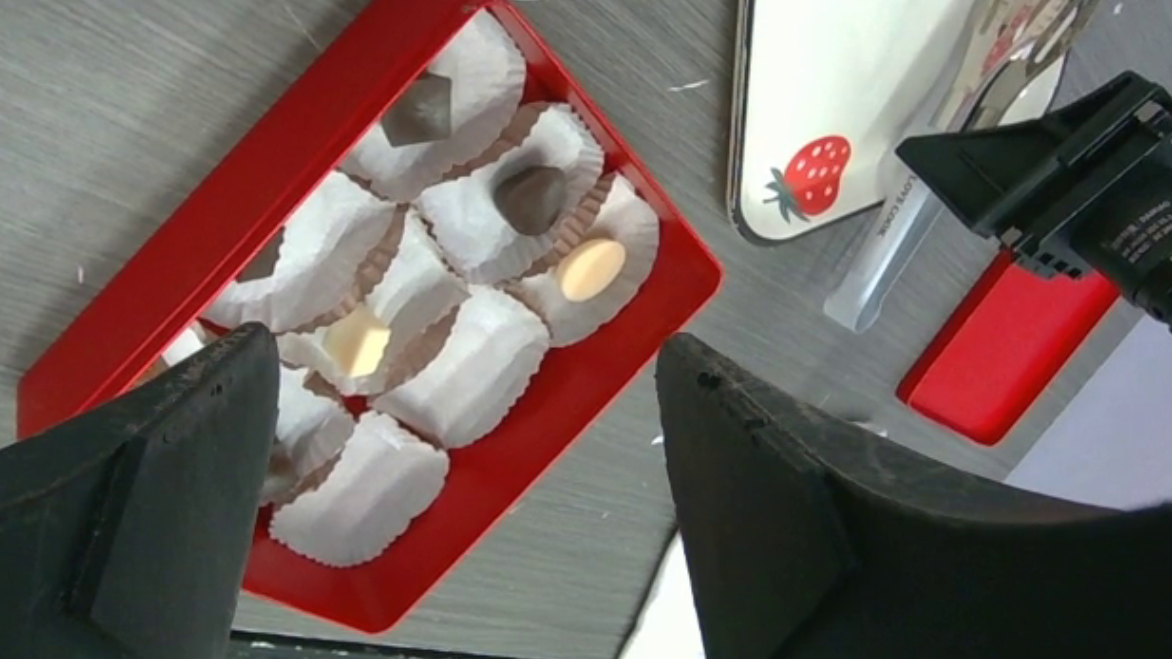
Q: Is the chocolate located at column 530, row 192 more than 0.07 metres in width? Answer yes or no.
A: no
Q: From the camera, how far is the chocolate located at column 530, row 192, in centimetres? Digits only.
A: 37
